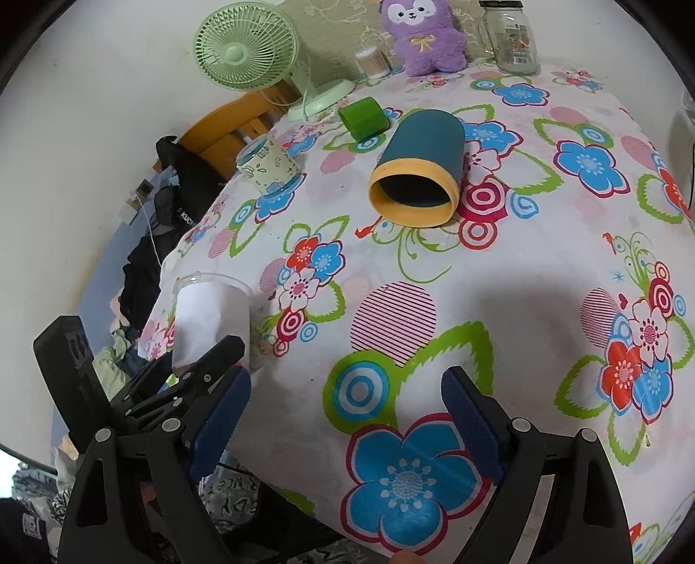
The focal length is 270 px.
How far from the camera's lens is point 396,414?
14.3 centimetres

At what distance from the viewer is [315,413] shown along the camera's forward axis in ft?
0.545

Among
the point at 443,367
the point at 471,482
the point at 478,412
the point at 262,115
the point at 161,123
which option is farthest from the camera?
the point at 161,123

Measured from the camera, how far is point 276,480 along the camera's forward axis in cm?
15.3

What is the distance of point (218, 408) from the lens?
0.080 meters

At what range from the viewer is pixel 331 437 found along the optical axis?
0.153 meters

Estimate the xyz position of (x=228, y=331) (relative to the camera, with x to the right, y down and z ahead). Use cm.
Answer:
(-8.7, 2.6, 18.5)

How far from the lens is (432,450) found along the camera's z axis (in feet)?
0.404

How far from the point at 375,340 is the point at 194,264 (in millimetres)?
330

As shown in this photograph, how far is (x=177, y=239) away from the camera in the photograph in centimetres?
84.6

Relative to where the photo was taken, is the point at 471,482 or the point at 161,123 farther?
the point at 161,123

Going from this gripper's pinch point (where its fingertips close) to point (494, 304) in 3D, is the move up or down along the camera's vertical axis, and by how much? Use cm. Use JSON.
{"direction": "up", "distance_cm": 3.2}

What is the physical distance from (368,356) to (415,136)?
6.40 inches

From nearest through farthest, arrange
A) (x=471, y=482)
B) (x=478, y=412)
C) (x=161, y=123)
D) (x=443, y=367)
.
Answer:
(x=478, y=412)
(x=471, y=482)
(x=443, y=367)
(x=161, y=123)

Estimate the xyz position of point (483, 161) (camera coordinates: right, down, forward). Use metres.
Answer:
(0.125, -0.123, 0.197)

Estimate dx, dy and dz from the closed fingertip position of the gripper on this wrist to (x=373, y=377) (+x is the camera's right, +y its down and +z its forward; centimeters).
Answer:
(1.6, 1.3, 3.1)

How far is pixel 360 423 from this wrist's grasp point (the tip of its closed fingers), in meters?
0.046

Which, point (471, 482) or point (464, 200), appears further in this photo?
point (464, 200)

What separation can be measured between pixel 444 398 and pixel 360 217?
0.575 ft

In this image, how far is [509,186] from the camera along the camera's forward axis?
0.567 ft

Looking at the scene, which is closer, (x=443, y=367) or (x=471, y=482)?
(x=471, y=482)

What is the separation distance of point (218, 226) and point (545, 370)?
1.450 feet

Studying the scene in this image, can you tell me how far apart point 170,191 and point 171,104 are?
0.359 meters

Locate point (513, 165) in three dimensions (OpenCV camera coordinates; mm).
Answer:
(147, -115, 179)

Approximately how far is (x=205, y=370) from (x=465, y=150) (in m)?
0.286

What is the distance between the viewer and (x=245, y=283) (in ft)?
0.890

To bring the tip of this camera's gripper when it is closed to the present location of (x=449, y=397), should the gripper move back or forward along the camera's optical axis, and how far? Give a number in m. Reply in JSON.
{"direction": "back", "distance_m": 0.028}
